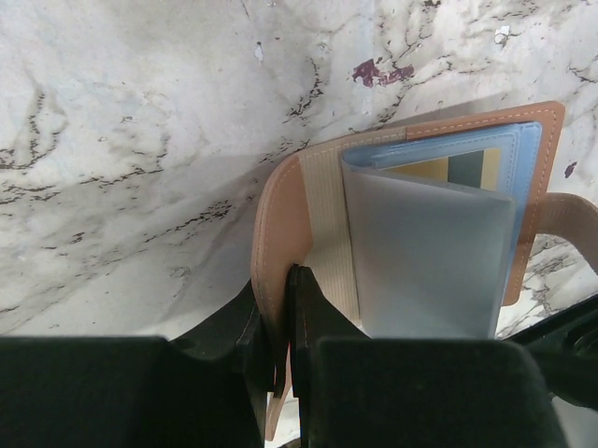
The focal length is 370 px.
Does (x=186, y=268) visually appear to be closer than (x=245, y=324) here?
No

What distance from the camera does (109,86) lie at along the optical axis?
98 millimetres

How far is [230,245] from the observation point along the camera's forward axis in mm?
139

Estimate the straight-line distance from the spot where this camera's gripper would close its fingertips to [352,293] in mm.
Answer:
41

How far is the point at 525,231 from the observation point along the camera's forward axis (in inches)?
6.28

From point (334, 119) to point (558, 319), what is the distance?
0.976 ft

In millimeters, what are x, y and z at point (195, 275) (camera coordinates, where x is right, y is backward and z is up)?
(-40, -139, -18)

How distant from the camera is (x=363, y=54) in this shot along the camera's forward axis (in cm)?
12.3

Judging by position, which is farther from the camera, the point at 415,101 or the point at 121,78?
the point at 415,101

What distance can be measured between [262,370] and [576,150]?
0.213 metres

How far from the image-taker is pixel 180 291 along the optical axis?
0.459 ft

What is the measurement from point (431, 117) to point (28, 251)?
0.493 ft

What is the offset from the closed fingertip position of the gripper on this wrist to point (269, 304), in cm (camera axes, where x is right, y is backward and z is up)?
(-0.2, 4.8, -0.2)

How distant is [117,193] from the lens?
0.113 meters

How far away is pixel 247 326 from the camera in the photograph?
0.086 metres

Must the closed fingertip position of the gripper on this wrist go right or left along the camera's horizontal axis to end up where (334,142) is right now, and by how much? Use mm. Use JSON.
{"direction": "right", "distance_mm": 18}

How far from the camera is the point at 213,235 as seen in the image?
0.439 ft

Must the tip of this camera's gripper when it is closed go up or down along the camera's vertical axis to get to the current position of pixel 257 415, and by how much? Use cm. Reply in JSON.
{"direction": "down", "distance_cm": 1.9}

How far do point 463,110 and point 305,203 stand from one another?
79 millimetres

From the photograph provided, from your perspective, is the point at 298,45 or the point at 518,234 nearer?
the point at 298,45

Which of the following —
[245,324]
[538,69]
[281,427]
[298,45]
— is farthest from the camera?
[281,427]

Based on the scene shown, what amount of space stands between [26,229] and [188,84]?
0.211 feet

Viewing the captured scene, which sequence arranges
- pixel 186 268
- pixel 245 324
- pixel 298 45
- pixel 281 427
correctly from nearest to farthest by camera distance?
pixel 245 324 < pixel 298 45 < pixel 186 268 < pixel 281 427

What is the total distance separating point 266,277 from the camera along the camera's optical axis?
0.351 feet

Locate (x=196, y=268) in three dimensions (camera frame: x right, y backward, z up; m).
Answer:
(-0.040, -0.138, -0.015)

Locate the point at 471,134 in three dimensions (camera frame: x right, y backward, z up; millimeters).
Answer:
(61, -132, 34)

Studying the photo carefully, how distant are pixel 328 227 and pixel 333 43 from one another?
0.068 m
